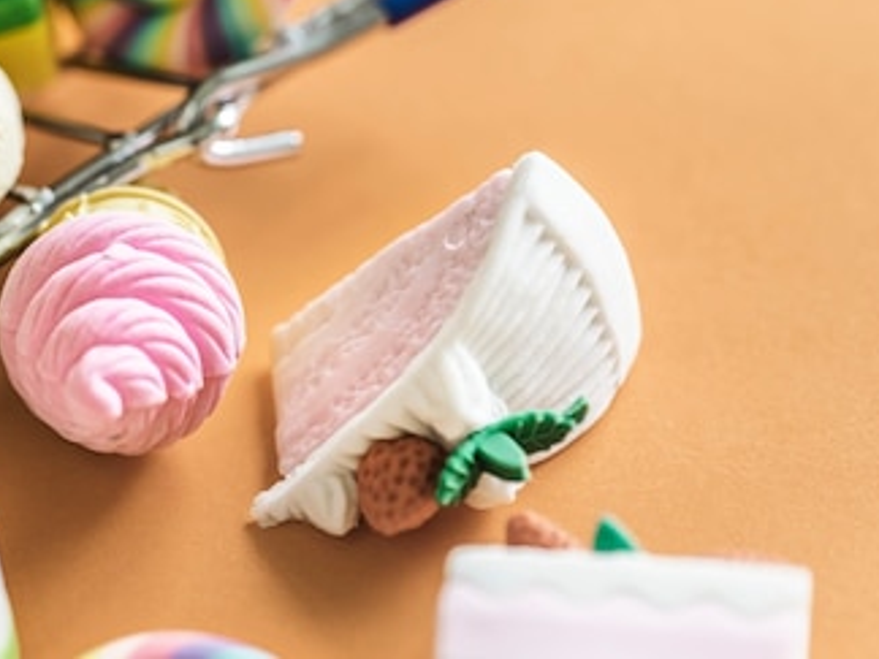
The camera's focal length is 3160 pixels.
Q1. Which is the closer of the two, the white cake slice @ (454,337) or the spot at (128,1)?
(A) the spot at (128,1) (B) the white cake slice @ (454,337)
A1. B

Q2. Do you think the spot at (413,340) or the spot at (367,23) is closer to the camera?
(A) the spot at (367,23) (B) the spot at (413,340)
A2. B

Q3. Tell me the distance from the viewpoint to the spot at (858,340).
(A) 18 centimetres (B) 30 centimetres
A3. B

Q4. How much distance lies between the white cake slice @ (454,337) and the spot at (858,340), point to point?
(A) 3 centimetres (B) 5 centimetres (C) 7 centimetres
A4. B

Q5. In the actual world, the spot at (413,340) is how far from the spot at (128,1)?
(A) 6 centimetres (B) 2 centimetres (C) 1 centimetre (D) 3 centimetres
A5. A

